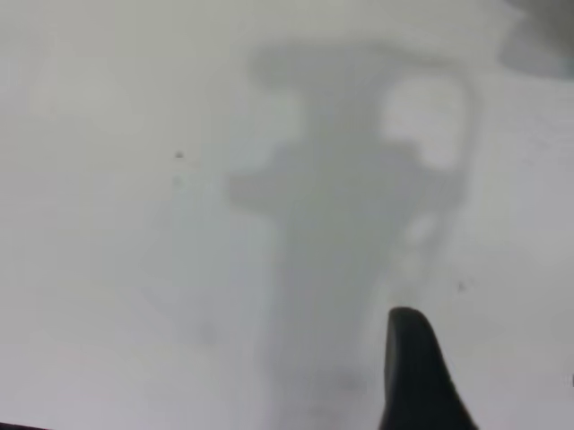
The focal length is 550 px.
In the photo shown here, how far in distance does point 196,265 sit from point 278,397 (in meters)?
0.118

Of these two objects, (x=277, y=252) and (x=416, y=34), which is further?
(x=277, y=252)

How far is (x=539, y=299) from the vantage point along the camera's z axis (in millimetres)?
381

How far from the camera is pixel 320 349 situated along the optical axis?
0.407m

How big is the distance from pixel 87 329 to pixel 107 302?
0.028 meters

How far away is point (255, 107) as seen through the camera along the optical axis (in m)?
0.376

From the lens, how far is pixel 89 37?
14.96 inches

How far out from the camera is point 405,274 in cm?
38.8

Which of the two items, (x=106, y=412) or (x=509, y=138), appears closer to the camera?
(x=509, y=138)

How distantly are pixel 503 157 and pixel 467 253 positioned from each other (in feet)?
0.227

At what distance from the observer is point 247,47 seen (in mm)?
369

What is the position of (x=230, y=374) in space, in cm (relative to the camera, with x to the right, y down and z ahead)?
(-4.7, 11.6, 41.9)

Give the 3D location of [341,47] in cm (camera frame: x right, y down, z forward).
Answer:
(3.1, -11.5, 36.2)

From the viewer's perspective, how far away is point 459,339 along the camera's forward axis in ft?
1.290

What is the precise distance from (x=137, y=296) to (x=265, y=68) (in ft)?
0.631

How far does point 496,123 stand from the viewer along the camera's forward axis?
1.181 feet

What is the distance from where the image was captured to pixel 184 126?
1.262 ft

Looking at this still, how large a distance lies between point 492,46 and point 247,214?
7.69 inches

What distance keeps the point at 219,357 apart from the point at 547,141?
27.6 cm

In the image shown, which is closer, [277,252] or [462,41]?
[462,41]

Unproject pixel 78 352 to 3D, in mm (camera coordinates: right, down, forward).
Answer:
(-167, 102, 430)
